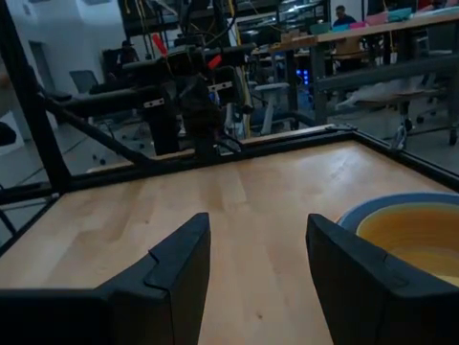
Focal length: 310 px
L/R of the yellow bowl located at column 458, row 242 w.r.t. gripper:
right
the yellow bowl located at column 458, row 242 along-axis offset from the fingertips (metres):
0.157
